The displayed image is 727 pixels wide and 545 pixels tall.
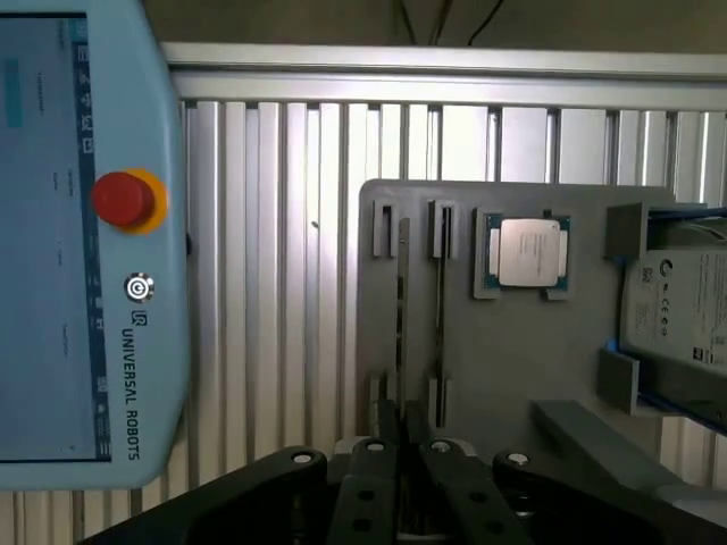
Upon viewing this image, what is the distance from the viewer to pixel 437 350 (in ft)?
0.955

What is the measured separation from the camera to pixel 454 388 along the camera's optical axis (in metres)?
0.295

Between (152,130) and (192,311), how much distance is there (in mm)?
117

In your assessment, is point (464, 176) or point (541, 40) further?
point (541, 40)

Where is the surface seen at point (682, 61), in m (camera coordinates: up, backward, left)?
(0.143, -0.292, -0.211)

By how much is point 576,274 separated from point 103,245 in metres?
0.291

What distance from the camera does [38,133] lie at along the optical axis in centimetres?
25.6

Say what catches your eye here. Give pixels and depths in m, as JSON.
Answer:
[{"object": "grey tray", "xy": [510, 365], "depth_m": 0.295}, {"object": "ram", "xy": [402, 295], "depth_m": 0.290}]

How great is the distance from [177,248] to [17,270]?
3.87 inches

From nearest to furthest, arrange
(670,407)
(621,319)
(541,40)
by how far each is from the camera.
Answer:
(670,407) < (621,319) < (541,40)

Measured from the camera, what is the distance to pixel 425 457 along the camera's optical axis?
10.5 centimetres

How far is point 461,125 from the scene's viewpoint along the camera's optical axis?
295 millimetres

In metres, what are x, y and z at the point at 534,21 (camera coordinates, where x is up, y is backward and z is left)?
(0.625, -1.076, -0.418)

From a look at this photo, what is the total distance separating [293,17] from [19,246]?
3.443ft

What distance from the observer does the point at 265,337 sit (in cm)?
30.2

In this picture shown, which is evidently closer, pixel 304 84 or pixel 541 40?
pixel 304 84

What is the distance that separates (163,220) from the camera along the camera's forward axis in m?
0.255

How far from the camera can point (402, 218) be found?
0.935ft
